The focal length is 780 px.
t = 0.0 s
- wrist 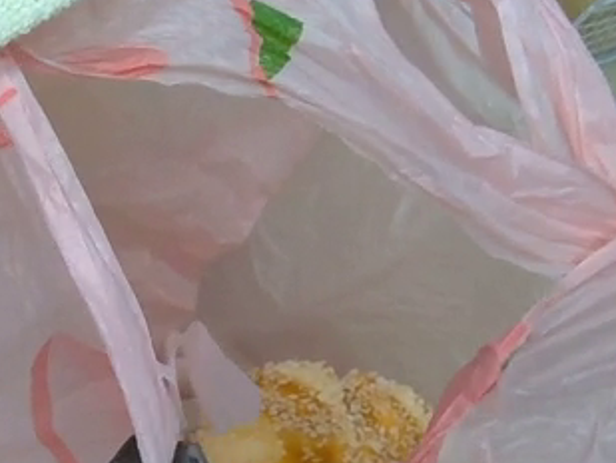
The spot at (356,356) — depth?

From the viewpoint of this photo, the spot at (356,356) is 34.6 cm away.

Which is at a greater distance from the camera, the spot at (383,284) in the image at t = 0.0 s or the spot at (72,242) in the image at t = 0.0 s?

Between the spot at (383,284) in the image at t = 0.0 s and the spot at (72,242) in the image at t = 0.0 s, the one lying at greater depth is the spot at (383,284) in the image at t = 0.0 s.

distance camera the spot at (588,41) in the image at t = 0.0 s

In camera coordinates, the spot at (588,41) in the image at t = 0.0 s has a depth of 53.5 cm.

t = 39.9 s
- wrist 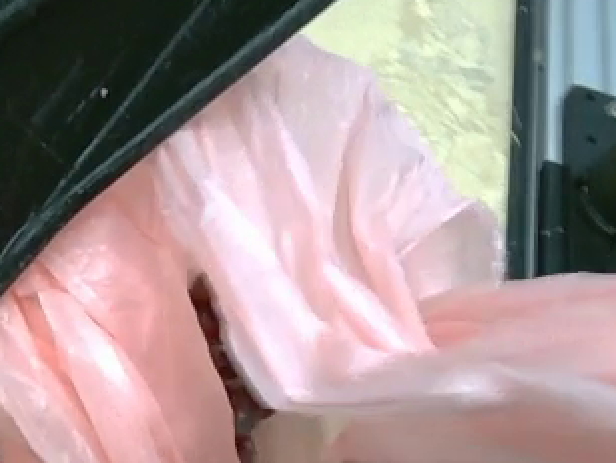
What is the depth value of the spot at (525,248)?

From the viewpoint of this photo, the spot at (525,248) is 49.7 cm away.

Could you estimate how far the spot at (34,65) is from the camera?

From where the picture was taken, the spot at (34,65) is about 8.2 cm away.

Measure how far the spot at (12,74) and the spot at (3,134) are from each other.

The segment joining the spot at (12,74) and the spot at (3,134) has a length of 0.6 cm.

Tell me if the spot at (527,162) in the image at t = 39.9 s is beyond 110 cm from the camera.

nope

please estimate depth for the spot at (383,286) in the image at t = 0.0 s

From where the picture was taken, the spot at (383,286) in the image at t = 0.0 s is about 33.7 cm away.

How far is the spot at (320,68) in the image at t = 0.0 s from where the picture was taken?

Seen from the camera, the spot at (320,68) in the image at t = 0.0 s lies at a depth of 16.3 cm.

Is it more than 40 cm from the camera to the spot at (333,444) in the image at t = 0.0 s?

nope

